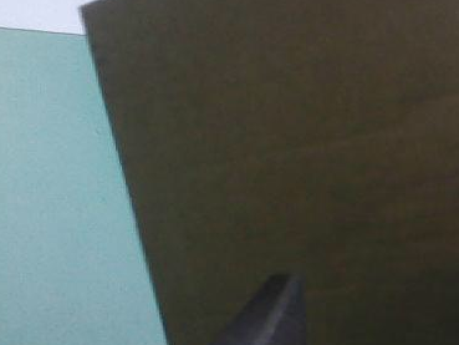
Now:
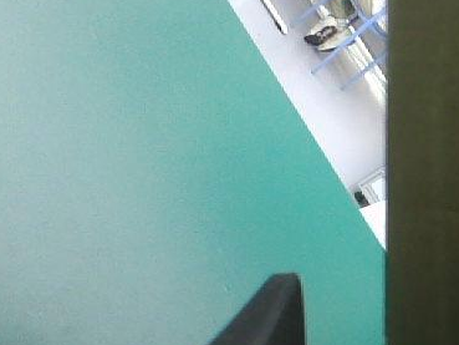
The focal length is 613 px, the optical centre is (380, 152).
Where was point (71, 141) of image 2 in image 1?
[71, 232]
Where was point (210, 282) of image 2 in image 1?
hidden
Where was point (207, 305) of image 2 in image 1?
out of view
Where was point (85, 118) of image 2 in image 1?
[85, 209]
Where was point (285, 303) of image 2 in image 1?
on the gripper
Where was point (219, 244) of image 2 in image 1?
hidden
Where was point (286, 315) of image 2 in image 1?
on the gripper
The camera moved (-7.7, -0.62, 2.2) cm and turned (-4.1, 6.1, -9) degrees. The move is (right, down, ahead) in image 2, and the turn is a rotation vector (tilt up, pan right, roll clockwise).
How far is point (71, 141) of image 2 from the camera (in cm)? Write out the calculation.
Same point in image 1: (71, 232)
Lens distortion: small
Without the rotation = (71, 232) rotated by (4.1, -6.1, 9) degrees = (-20, 134)
Disparity in x = -20 − 71 = -91 px
Pixels from centre = -20 − 380 = -400 px
Depth = (focal length × move right − pixels from centre × move ahead) / disparity = (613 × (-7.7) − (-400) × 2.2) / (-91) = (-4720.1 − (-880)) / (-91) = -3840.1 / (-91) = 42.2 cm
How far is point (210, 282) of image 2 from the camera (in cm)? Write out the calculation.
Same point in image 1: hidden, so can't triangulate
Estimated depth ≈ 46.5 cm
